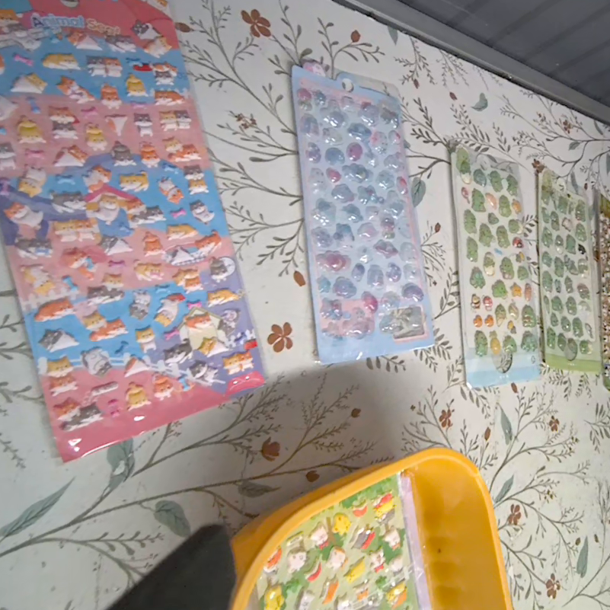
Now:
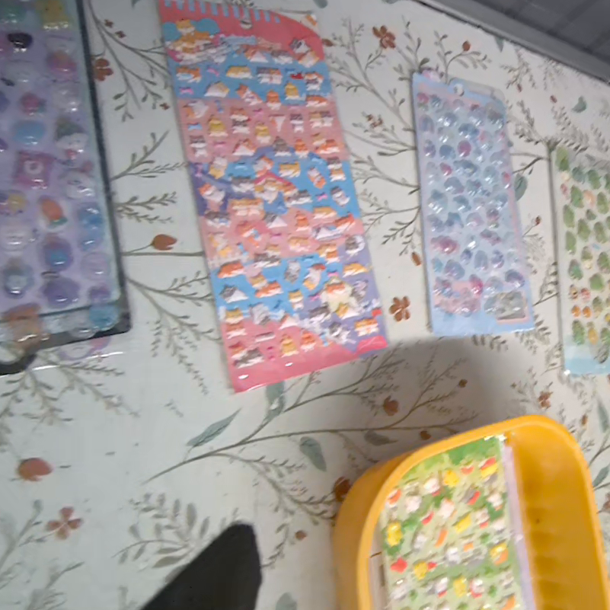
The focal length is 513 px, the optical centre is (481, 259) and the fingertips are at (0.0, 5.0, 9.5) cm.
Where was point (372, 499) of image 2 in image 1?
[248, 564]
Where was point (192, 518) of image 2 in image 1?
out of view
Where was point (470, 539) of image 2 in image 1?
[364, 587]
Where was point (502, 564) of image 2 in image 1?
[400, 607]
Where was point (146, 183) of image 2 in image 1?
out of view
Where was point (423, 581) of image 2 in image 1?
out of view
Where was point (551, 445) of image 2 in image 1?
[454, 476]
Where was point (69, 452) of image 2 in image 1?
out of view
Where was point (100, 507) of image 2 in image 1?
out of view
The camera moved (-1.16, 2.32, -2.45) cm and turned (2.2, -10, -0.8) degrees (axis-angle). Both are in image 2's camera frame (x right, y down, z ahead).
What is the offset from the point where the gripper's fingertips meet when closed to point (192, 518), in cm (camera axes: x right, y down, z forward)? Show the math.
In image 1: out of view, so can't triangulate
Depth: about 25.5 cm
Right of the camera: about -14.4 cm
Down from the camera: about 12.1 cm
Offset = (right, down, depth) - fingertips = (-14.4, 12.1, 25.5) - (0.0, 5.0, 9.5) = (-14.4, 7.1, 16.0) cm
Would the fingertips close on that exact spot? no
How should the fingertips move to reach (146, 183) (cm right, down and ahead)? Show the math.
In image 1: out of view, so can't triangulate
Depth: about 27.4 cm
Right of the camera: about -17.9 cm
Down from the camera: about -3.8 cm
Offset = (right, down, depth) - fingertips = (-17.9, -3.8, 27.4) - (0.0, 5.0, 9.5) = (-17.9, -8.8, 17.9) cm
Would the fingertips close on that exact spot? no
